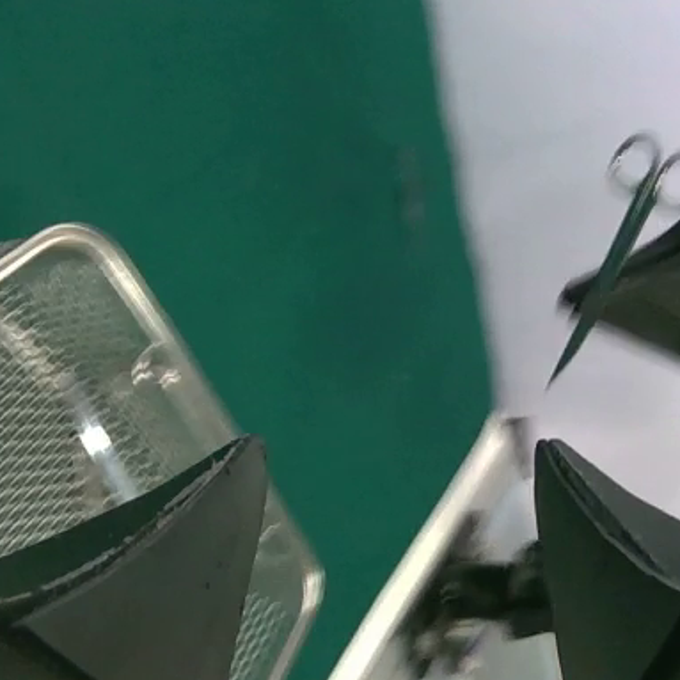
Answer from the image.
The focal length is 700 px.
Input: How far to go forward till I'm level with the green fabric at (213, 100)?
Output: 12.5 inches.
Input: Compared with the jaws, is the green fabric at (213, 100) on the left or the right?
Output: Left.
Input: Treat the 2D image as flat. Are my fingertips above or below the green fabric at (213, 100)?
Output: Below.
